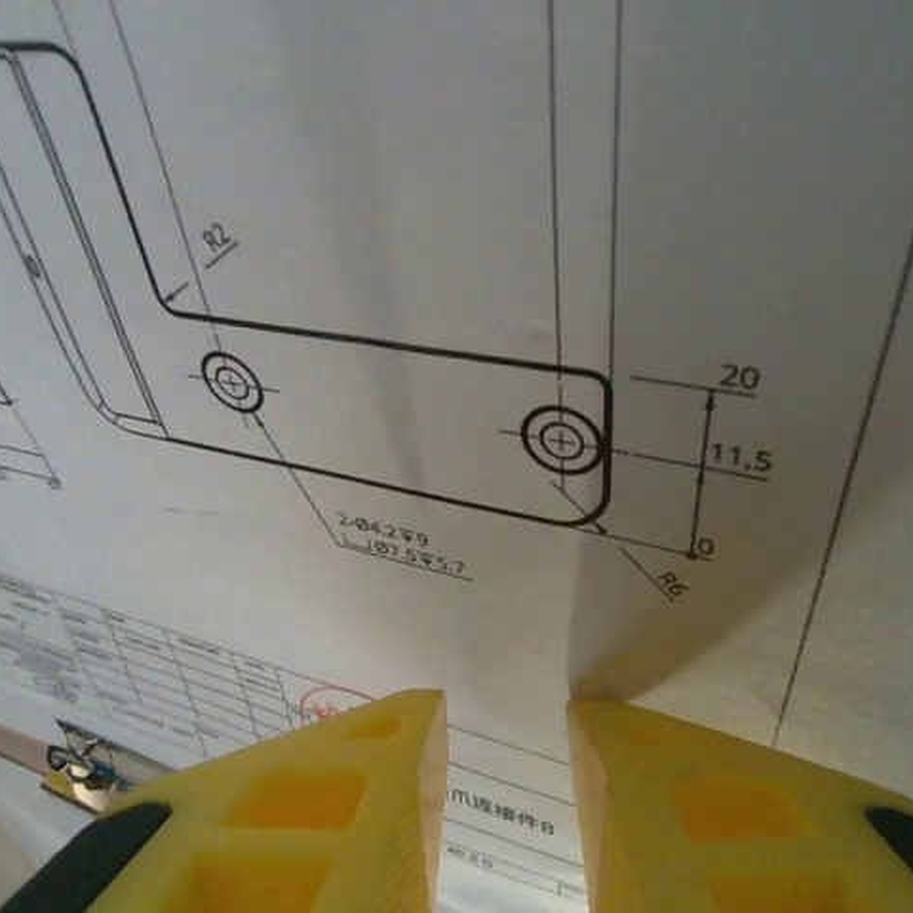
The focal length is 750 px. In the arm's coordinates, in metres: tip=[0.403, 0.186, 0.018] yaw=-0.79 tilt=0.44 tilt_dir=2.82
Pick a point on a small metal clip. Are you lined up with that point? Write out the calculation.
Small metal clip: pixel (75, 763)
Spot straight below the gripper: (518, 716)
Error right in the picture ≈ -0.109 m
Error up in the picture ≈ -0.077 m
Picture right, in the arm's axes = (cos(yaw), sin(yaw)) = (cos(-0.79), sin(-0.79)) = (0.704, -0.710)
Picture up, in the arm's axes = (-sin(yaw), cos(yaw)) = (0.710, 0.704)
Move = error right × picture right + error up × picture up = -0.109 × (0.704, -0.710) + (-0.077) × (0.710, 0.704) = (-0.131, 0.023) m
Target = tip + move = (0.403, 0.186) + (-0.131, 0.023) = (0.272, 0.209) m
Distance to move = √((-0.131)² + 0.023²) = 0.133 m
Lined up (within 0.02 m)? 0.133 ≥ 0.02, so no
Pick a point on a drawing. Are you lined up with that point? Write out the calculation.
Drawing: pixel (470, 286)
Spot straight below the gripper: (518, 716)
Error right in the picture ≈ -0.005 m
Error up in the picture ≈ 0.059 m
Picture right, in the arm's axes = (cos(yaw), sin(yaw)) = (cos(-0.79), sin(-0.79)) = (0.704, -0.710)
Picture up, in the arm's axes = (-sin(yaw), cos(yaw)) = (0.710, 0.704)
Move = error right × picture right + error up × picture up = -0.005 × (0.704, -0.710) + 0.059 × (0.710, 0.704) = (0.038, 0.045) m
Target = tip + move = (0.403, 0.186) + (0.038, 0.045) = (0.441, 0.231) m
Distance to move = √(0.038² + 0.045²) = 0.059 m
Lined up (within 0.02 m)? 0.059 ≥ 0.02, so no
